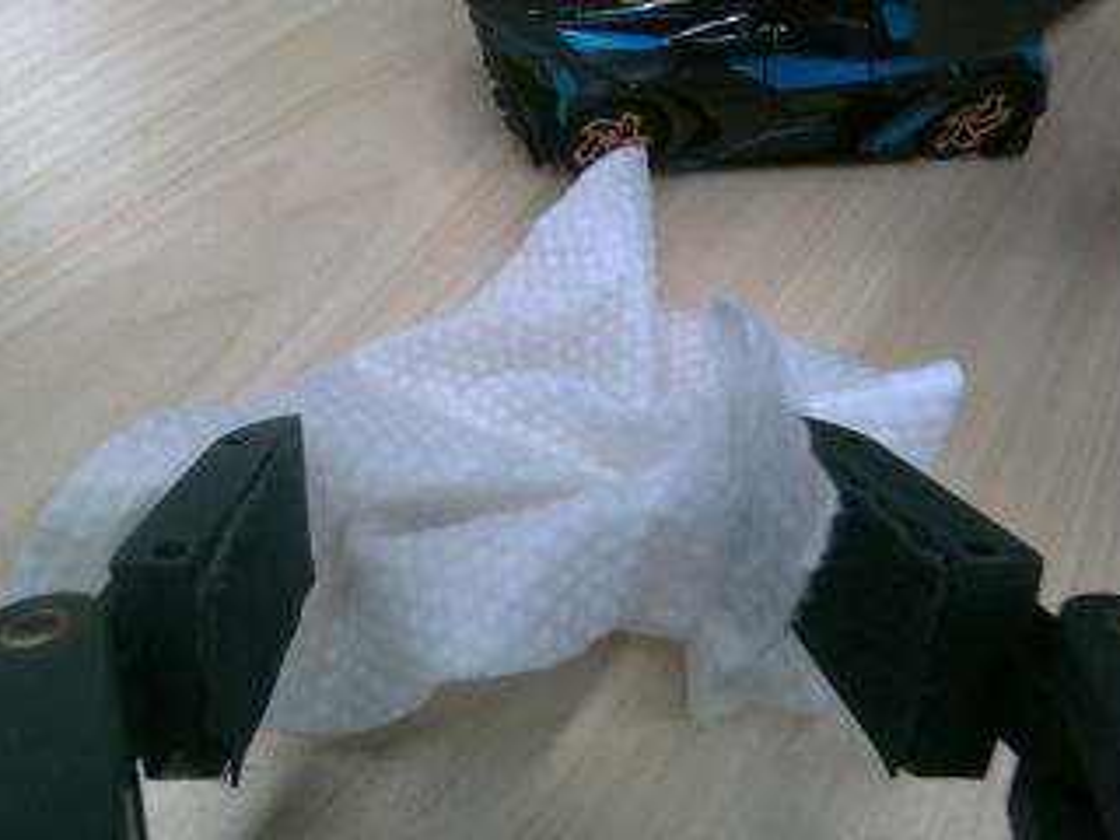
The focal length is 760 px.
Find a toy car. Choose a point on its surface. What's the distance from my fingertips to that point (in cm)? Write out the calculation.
Where the fingertips would meet: at (527, 463), depth ≈ 11.2 cm
Toy car: at (768, 82), depth ≈ 15.8 cm
Forward = object depth - fingertip depth = 15.8 - 11.2 = 4.6 cm
Right of the fingertips ≈ 5.5 cm
Down from the fingertips ≈ -7.7 cm
Total distance = sqrt(forward^2 + right^2 + down^2) = sqrt(4.6^2 + 5.5^2 + (-7.7)^2) = 10.5 cm
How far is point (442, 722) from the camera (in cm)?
11.3
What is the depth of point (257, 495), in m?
0.075
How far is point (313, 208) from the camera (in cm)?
16.1
